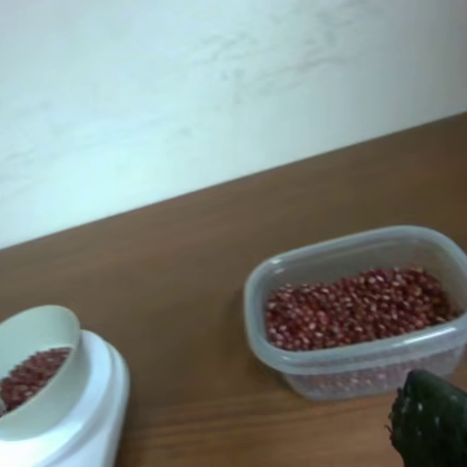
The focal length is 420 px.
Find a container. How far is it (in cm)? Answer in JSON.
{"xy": [354, 370], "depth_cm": 26.4}
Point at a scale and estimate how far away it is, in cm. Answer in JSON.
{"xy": [78, 445], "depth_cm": 33.0}
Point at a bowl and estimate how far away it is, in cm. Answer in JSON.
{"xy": [43, 328], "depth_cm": 40.1}
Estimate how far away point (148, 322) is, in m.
0.46
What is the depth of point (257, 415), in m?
0.33
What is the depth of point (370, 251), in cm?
34.6
